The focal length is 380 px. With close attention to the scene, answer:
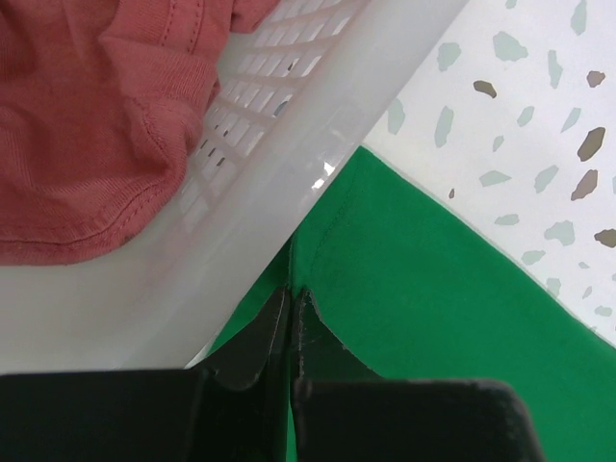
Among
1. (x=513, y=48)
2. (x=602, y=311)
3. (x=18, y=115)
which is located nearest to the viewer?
(x=18, y=115)

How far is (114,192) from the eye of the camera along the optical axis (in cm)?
10.0

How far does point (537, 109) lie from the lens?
193 millimetres

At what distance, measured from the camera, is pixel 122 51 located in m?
0.11

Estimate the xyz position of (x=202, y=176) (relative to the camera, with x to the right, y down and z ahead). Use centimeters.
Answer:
(-2.9, -1.5, 9.7)

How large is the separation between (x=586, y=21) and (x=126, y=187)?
0.23m

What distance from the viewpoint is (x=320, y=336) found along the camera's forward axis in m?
0.09

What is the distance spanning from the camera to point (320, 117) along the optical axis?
0.07m

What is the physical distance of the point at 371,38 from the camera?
70 mm

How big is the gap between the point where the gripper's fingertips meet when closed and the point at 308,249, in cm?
4.4

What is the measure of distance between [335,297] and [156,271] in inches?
4.87

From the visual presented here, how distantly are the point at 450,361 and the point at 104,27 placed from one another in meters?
0.23

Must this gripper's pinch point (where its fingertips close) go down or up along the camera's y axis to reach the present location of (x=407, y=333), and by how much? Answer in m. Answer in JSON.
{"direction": "down", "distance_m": 0.032}

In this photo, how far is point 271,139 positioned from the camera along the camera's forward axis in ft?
0.24

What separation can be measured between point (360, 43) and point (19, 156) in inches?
3.80

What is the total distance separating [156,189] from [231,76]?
5.5 centimetres

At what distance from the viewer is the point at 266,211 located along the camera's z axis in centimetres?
7.2

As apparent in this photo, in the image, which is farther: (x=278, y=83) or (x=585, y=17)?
(x=585, y=17)

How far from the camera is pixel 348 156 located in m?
0.07

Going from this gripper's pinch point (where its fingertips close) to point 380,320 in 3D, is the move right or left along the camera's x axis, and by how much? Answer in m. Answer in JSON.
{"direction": "right", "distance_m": 0.045}

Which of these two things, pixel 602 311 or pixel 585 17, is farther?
pixel 602 311

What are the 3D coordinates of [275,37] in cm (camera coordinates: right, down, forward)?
(-1.2, -6.0, 11.3)

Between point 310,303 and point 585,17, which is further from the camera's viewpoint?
point 585,17

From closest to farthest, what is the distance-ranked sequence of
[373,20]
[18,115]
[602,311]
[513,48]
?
1. [373,20]
2. [18,115]
3. [513,48]
4. [602,311]

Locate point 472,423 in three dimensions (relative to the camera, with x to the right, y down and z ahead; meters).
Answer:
(0.013, 0.016, 0.031)

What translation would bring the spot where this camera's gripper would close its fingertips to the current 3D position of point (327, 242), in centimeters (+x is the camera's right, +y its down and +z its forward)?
(1.5, -2.0, 4.2)

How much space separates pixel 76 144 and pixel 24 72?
37 mm
